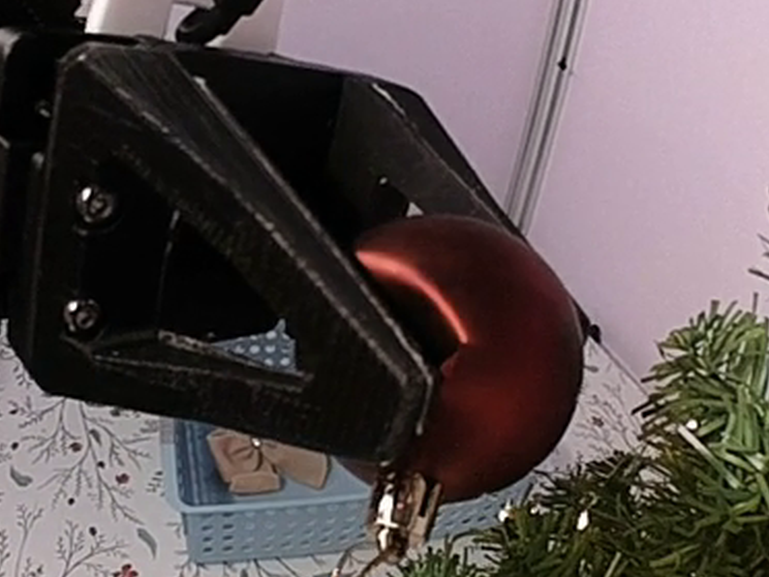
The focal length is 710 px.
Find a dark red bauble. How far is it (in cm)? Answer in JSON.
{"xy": [482, 348], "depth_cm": 9.3}
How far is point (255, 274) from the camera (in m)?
0.099
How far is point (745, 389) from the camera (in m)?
0.151
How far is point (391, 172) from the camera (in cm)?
15.0
